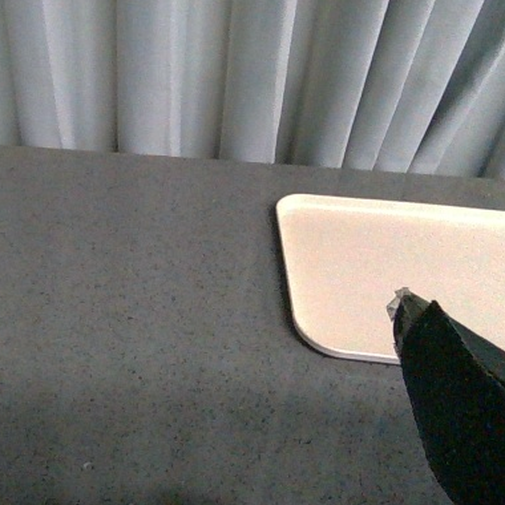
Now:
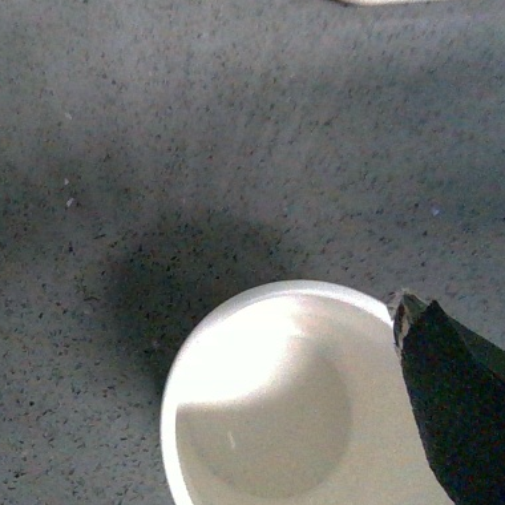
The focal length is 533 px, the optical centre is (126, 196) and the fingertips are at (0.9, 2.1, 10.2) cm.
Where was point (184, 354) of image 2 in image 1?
out of view
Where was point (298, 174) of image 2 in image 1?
[282, 480]
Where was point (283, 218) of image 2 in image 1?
out of view
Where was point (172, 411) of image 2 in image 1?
out of view
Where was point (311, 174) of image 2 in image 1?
[294, 483]
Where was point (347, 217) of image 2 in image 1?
out of view
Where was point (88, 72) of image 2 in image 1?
[121, 366]
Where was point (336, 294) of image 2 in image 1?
out of view
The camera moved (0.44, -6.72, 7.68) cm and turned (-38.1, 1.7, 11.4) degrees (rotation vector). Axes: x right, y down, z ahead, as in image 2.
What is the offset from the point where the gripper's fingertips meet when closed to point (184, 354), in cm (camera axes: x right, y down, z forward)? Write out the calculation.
In image 1: out of view, so can't triangulate
Estimated depth ≈ 16.3 cm
Right of the camera = (x − centre x) × depth / focal length = (184 − 126) × 16.3 / 533 = 1.8 cm
Down from the camera = (y − centre y) × depth / focal length = (354 − 196) × 16.3 / 533 = 4.8 cm
From the fingertips = (right, down, depth) − fingertips = (1.8, 4.8, 16.3) − (0.9, 2.1, 10.2) = (0.9, 2.7, 6.1) cm
Is that point where the fingertips would close? no
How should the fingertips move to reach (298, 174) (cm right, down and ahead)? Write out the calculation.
In image 1: (282, 480)
Lens distortion: small
Without the rotation = (282, 480) rotated by (38.1, -1.7, -11.4) degrees = (265, 72)
Parallax in y = 72 − 174 = -102 px
Pixels from centre = 72 − 196 = -124 px
Depth = (focal length × move down − pixels from centre × move ahead) / parallax = (533 × (-6.72) − (-124) × 7.68) / (-102) = (-3581.76 − (-952.32)) / (-102) = -2629.44 / (-102) = 25.8 cm
Right of the camera = (x − centre x) × depth / focal length = (298 − 126) × 25.8 / 533 = 8.3 cm
Down from the camera = (y − centre y) × depth / focal length = (174 − 196) × 25.8 / 533 = -1.1 cm
From the fingertips = (right, down, depth) − fingertips = (8.3, -1.1, 25.8) − (0.9, 2.1, 10.2) = (7.4, -3.2, 15.6) cm
Is that point where the fingertips would close? no
